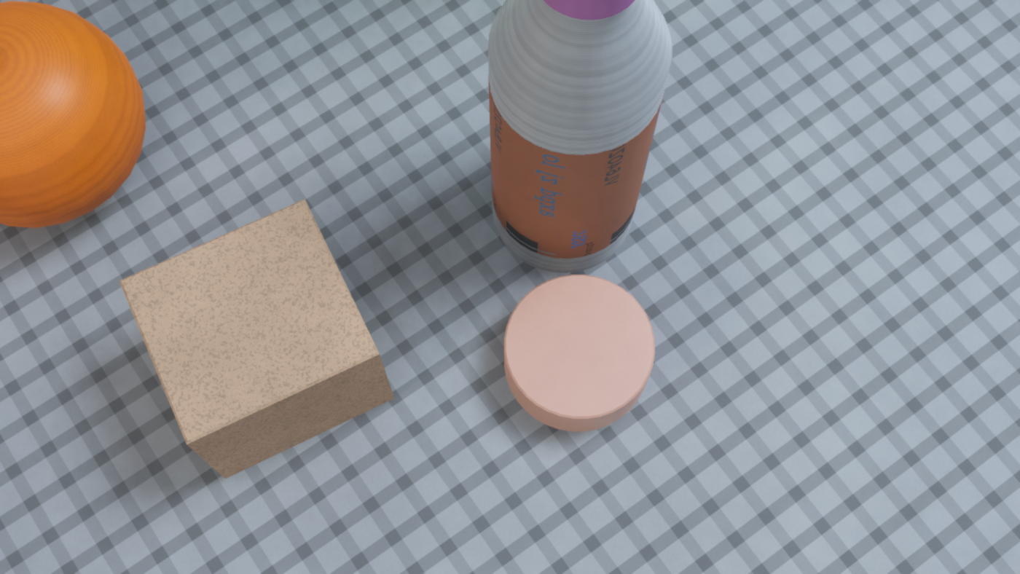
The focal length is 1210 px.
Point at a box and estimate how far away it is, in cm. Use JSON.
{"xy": [257, 340], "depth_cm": 38.3}
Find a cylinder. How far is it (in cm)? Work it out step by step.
Position in the image: (578, 352)
Opposite edges: (579, 274), (579, 431)
Size in pixels = 431 - 274 = 157 px
Real size ≈ 5.5 cm
Distance = focal length * real size / size in pixels = 1210 * 5.5 / 157 = 42.4 cm
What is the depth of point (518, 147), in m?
0.369
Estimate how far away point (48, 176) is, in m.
0.406
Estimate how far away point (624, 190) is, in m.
0.397
